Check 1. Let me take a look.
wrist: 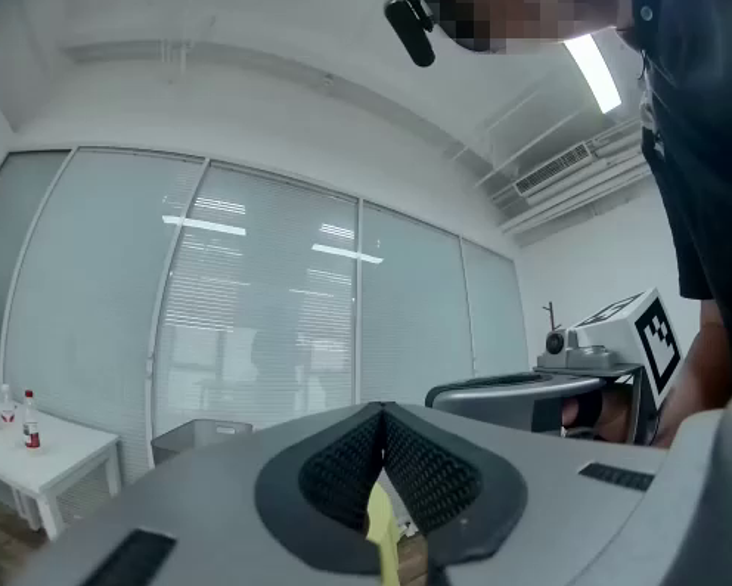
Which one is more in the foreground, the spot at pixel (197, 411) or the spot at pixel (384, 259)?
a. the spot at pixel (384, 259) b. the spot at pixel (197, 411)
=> b.
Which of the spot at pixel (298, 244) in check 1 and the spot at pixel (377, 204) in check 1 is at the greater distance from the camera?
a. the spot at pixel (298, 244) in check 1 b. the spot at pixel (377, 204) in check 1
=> b.
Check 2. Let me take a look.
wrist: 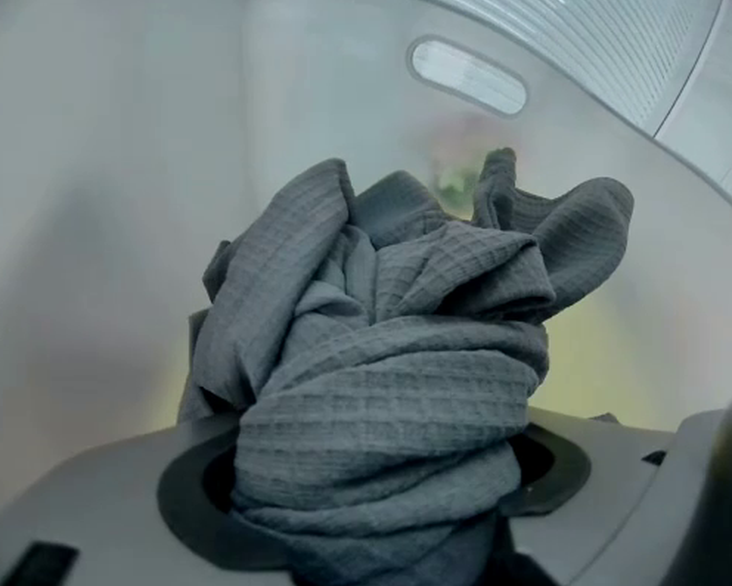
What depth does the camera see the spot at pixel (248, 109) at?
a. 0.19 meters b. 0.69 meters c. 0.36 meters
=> a.
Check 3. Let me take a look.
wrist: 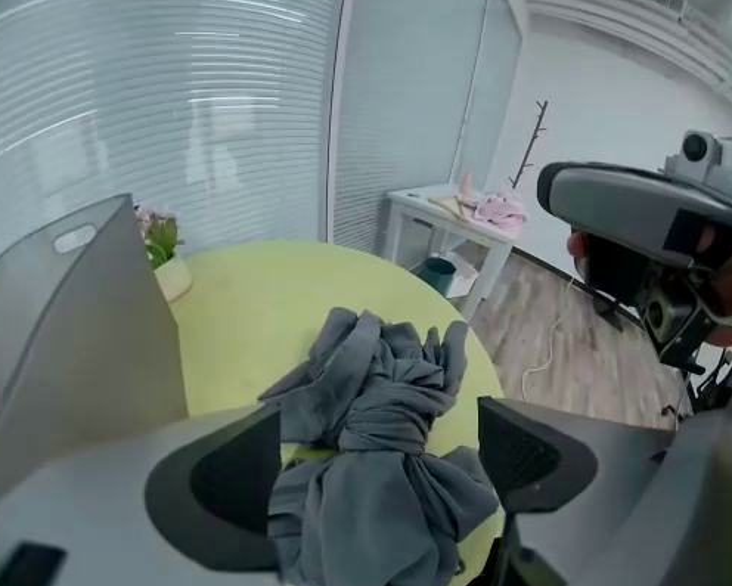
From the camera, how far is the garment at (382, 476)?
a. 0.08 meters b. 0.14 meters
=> b.
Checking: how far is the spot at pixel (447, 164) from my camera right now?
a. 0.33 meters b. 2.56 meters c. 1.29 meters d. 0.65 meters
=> c.
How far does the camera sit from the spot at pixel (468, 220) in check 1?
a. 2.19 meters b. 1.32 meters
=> a.
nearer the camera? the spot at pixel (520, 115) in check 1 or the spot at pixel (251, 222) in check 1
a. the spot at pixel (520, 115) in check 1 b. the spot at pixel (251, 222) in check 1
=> b.
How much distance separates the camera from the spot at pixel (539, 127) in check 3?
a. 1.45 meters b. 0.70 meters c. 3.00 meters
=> a.
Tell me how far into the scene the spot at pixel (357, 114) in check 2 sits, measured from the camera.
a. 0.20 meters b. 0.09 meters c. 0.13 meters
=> a.
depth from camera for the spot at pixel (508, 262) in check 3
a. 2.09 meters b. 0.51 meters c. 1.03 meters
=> a.
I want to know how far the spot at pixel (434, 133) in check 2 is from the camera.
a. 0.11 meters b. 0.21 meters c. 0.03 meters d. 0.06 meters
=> b.
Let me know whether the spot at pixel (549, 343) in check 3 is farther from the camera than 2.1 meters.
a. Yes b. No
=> b.
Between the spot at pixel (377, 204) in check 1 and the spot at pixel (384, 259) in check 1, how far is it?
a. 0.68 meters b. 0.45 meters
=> b.
